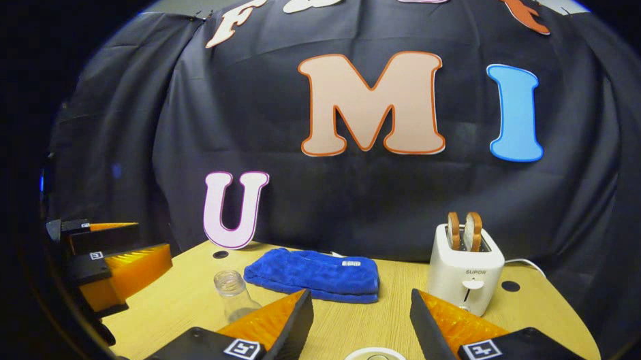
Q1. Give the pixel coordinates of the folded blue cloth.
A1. <315, 273>

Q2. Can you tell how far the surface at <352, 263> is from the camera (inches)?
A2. 20.4 inches

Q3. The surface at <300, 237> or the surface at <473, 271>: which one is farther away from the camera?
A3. the surface at <300, 237>

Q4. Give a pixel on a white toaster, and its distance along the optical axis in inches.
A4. <465, 270>, 10.1 inches

